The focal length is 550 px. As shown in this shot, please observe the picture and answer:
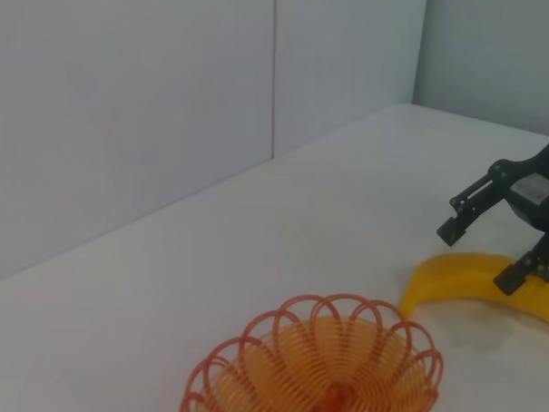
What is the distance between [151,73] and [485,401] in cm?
40.3

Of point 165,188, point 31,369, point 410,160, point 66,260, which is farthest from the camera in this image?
point 410,160

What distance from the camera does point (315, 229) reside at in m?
0.581

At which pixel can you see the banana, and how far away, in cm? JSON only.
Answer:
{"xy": [479, 285], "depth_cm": 46.8}

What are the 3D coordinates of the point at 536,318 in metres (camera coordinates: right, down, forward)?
(0.215, 0.093, 0.459)

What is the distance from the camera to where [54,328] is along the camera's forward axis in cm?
43.8

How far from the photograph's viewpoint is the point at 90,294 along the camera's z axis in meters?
0.477

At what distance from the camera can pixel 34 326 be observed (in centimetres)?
44.0

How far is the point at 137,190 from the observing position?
0.574m

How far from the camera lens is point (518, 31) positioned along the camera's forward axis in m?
0.845

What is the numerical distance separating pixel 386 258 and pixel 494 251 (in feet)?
0.359

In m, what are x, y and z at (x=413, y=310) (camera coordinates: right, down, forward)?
(0.115, 0.087, 0.460)

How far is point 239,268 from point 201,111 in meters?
0.191

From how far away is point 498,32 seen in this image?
865 millimetres

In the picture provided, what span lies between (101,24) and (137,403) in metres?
0.313

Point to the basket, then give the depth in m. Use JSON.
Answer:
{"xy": [316, 370], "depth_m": 0.374}

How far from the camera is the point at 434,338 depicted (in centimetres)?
43.6

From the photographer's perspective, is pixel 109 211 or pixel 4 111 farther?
pixel 109 211

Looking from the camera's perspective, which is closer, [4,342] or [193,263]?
[4,342]
